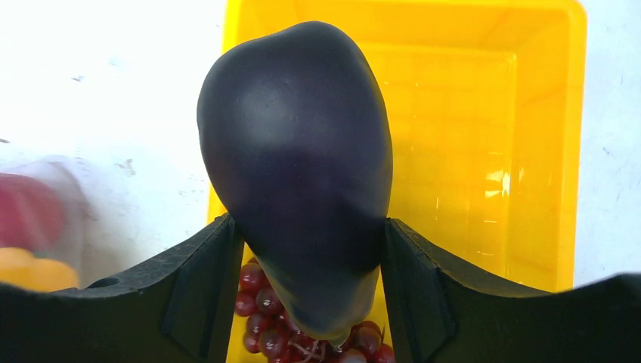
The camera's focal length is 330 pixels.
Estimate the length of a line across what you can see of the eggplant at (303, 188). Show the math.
Actual size: about 6.3 cm
Opposite edges: (229, 214), (392, 158)
Size in pixels = sqrt((392 - 229)^2 + (214 - 158)^2) = 172 px
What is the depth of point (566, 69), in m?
0.224
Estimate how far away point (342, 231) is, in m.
0.116
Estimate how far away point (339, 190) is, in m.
0.108
